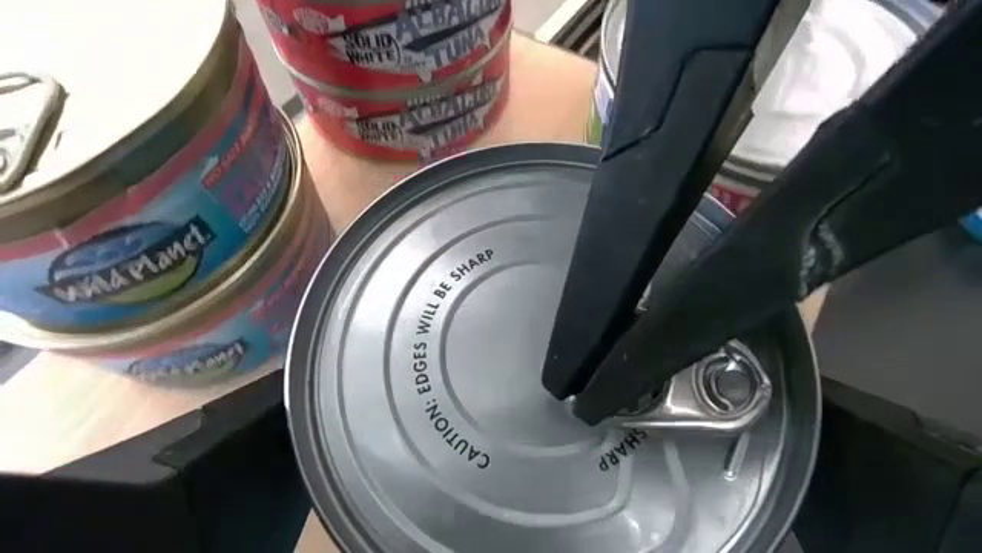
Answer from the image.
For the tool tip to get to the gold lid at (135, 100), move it 76 millimetres to the left, 56 millimetres up and 1 millimetre back.
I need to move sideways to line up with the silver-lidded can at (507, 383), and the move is 8 millimetres to the left.
